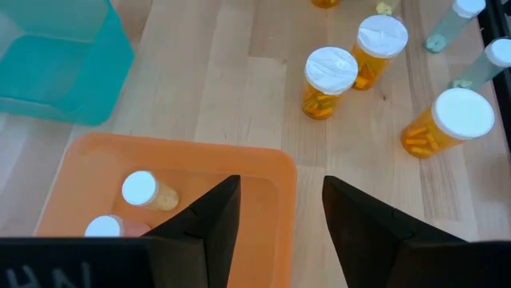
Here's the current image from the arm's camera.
Operator: Suppose the round white cap at (x=330, y=65) is to be moved into the bottle at (x=455, y=15)'s column of the photo. Is the needed shift toward the right?
Robot: yes
Operator: Trimming the picture from its left side, which would disappear sooner: the bottle at (x=455, y=15) or the round white cap at (x=330, y=65)?
Robot: the round white cap
